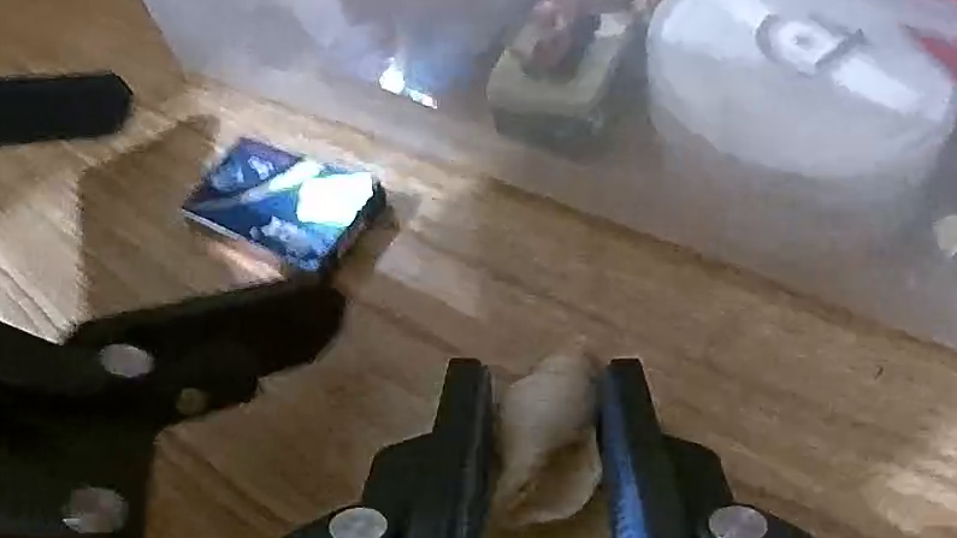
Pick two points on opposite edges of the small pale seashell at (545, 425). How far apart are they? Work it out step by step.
Actual size ≈ 2.8 cm
Edges: (545, 356), (545, 524)
Apparent size = 524 - 356 = 168 px
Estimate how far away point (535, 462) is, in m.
0.11
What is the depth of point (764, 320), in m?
0.14
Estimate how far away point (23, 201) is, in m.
0.19
